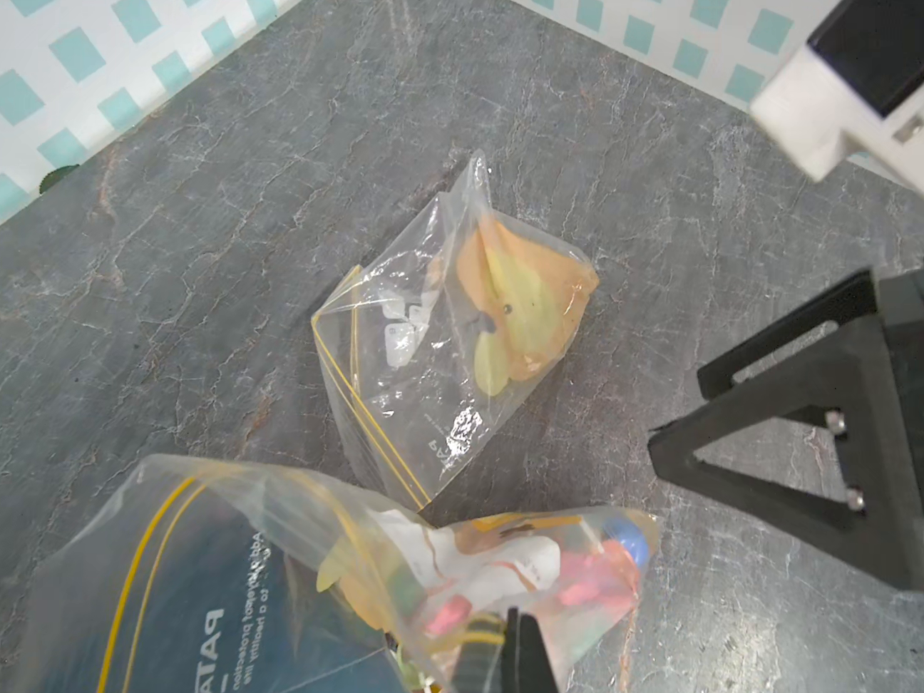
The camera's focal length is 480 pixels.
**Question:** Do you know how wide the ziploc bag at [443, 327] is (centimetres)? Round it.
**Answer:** 20 centimetres.

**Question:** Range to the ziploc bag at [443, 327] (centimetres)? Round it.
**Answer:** 35 centimetres.

